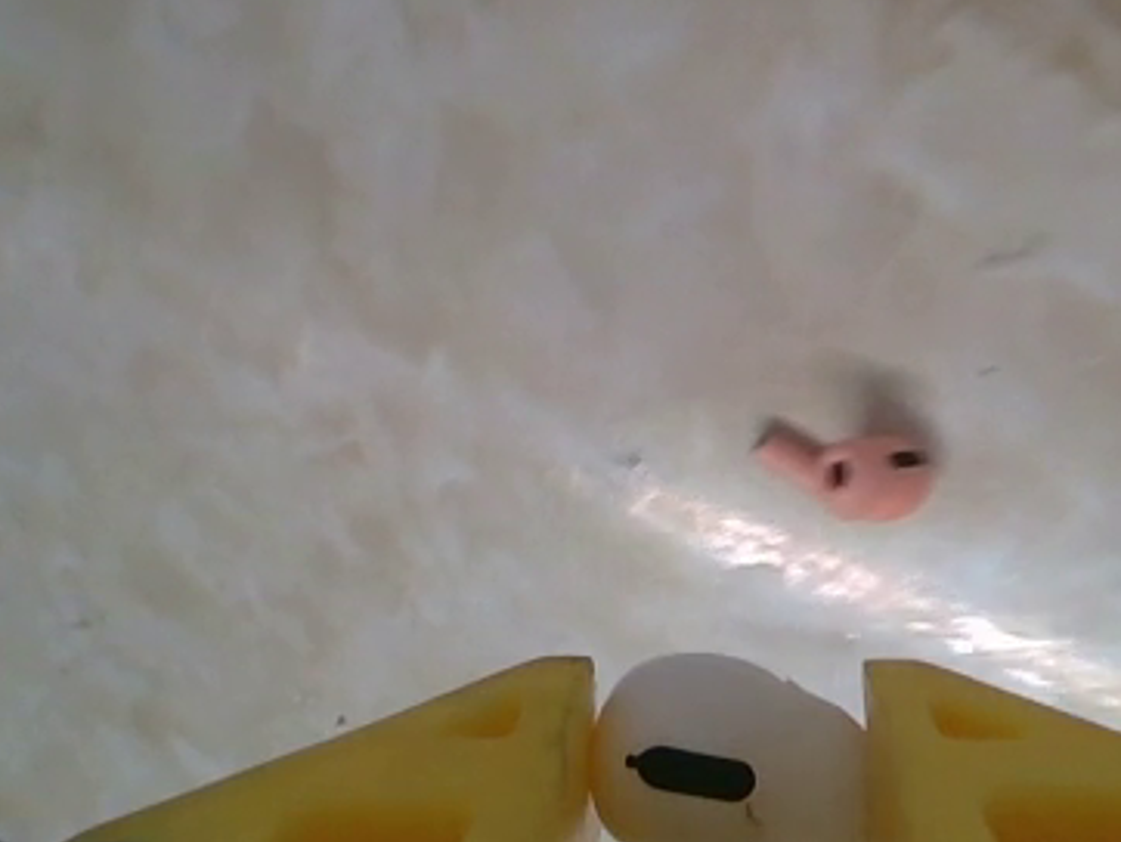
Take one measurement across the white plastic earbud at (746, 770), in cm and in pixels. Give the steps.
Real size ≈ 1.8 cm
Opposite edges: (621, 841), (845, 715)
Size in the image = sqrt((845 - 621)^2 + (841 - 715)^2) = 257 px
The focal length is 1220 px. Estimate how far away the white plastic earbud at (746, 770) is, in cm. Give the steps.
Depth = focal length * real size / size in the image = 1220 * 1.8 / 257 = 8.5 cm
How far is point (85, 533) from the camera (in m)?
0.29
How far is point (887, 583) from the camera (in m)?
0.22
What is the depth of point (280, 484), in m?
0.27
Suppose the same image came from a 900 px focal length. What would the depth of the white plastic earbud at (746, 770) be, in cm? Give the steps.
Depth = focal length * real size / size in the image = 900 * 1.8 / 257 = 6.3 cm
